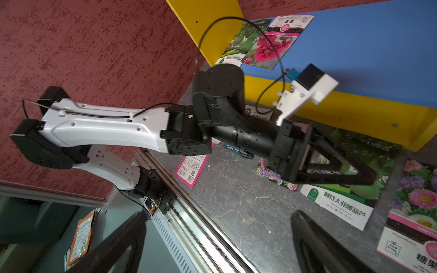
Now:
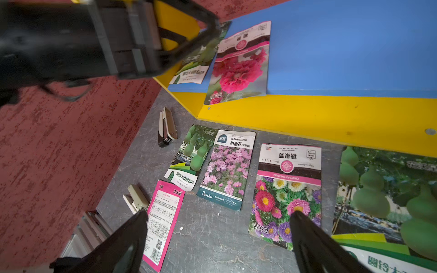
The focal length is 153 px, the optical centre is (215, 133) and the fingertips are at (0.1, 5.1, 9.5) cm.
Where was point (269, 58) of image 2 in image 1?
[289, 48]
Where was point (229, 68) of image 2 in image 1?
[267, 43]
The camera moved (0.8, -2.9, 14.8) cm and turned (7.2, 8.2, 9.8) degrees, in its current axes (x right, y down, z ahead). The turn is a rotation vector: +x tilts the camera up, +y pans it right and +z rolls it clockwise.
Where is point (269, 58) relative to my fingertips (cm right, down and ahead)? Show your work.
Same point in image 1: (289, 48)
Lens distortion: small, but non-square pixels can throw off triangulation
Depth by eye ≈ 25.8 cm
Right of the camera ≈ 9.0 cm
Down from the camera ≈ -11.8 cm
From the fingertips = (right, down, depth) − fingertips = (9.0, -11.8, 25.8) − (0.1, 5.1, 9.5) = (8.9, -16.9, 16.3) cm
Between the fingers? no
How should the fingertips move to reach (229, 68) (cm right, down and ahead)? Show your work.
Same point in image 1: (267, 43)
Lens distortion: small, but non-square pixels can throw off triangulation
Depth by eye ≈ 29.2 cm
Right of the camera ≈ 2.8 cm
Down from the camera ≈ -11.5 cm
From the fingertips = (right, down, depth) − fingertips = (2.8, -11.5, 29.2) − (0.1, 5.1, 9.5) = (2.7, -16.6, 19.7) cm
Between the fingers? no
